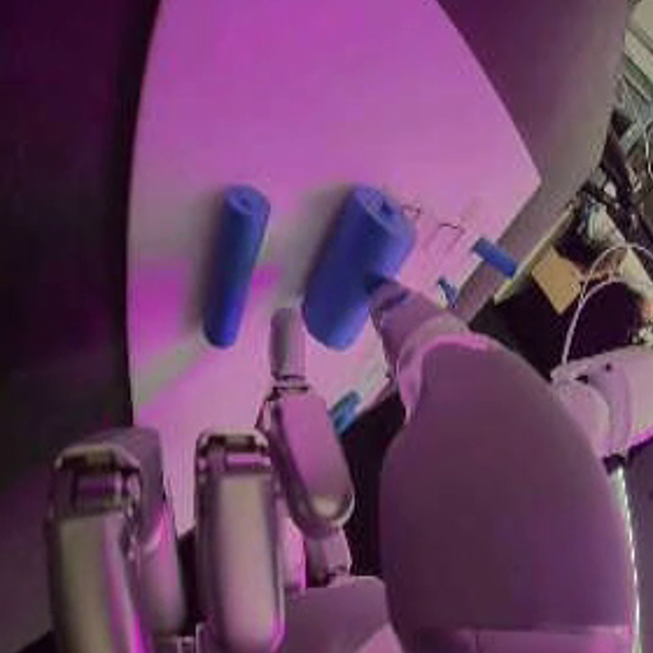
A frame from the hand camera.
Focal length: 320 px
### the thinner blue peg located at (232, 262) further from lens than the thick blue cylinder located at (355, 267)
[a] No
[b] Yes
[a] No

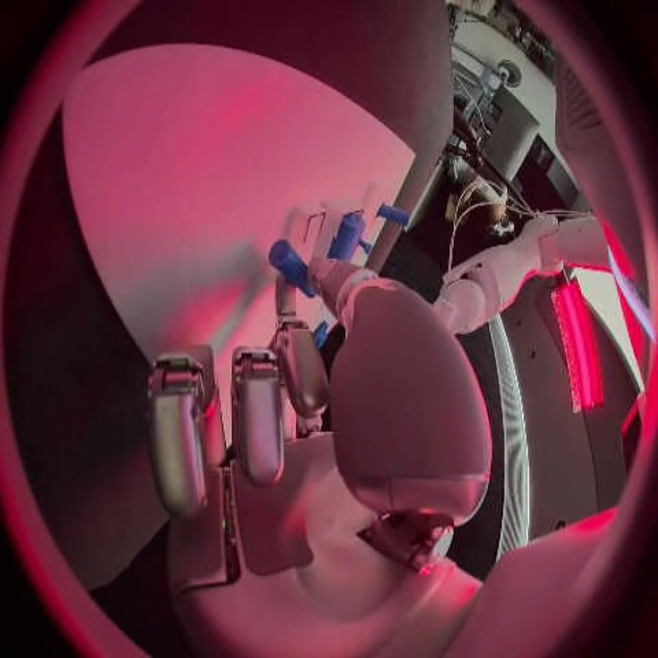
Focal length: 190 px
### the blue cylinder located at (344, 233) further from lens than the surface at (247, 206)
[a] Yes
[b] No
[a] Yes

